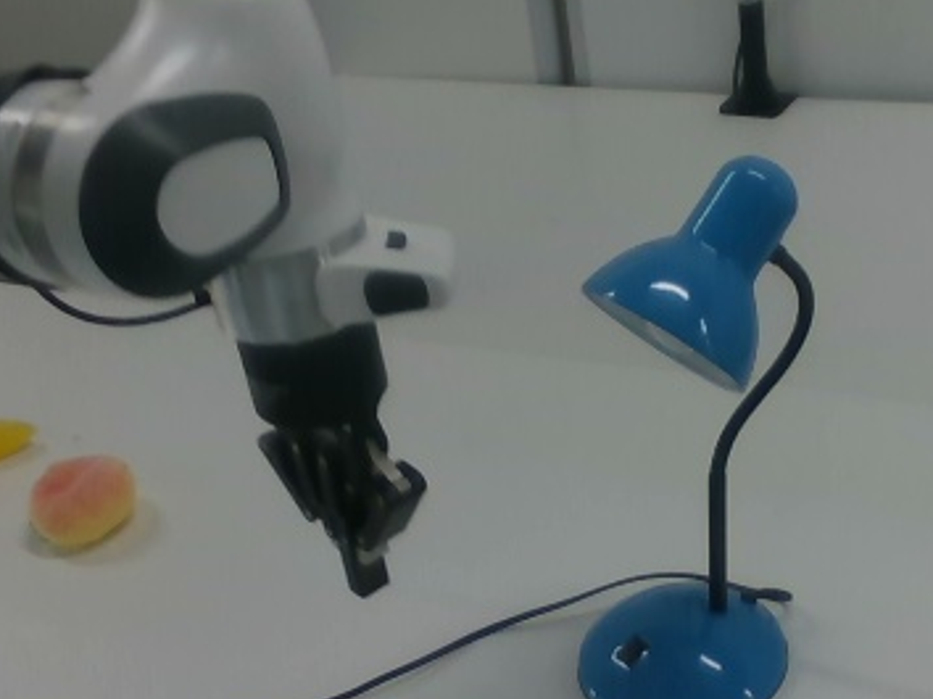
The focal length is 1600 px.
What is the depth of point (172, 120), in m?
0.71
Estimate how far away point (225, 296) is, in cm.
81.2
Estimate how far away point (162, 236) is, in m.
0.70
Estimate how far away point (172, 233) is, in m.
0.71
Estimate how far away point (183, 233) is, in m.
0.71
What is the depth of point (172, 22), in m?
0.73
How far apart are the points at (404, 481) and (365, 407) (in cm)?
4.5
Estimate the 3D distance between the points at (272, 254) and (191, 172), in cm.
9.1
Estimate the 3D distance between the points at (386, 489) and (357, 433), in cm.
3.3
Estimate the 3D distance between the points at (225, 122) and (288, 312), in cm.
11.5
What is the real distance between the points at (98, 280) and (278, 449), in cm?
22.9
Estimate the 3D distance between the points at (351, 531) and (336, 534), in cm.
2.0
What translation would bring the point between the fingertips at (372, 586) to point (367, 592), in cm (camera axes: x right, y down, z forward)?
-0.2, 0.2, -1.1
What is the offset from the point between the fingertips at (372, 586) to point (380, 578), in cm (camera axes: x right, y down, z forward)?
0.6, -0.6, -1.4
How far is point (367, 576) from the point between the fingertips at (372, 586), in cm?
1.8
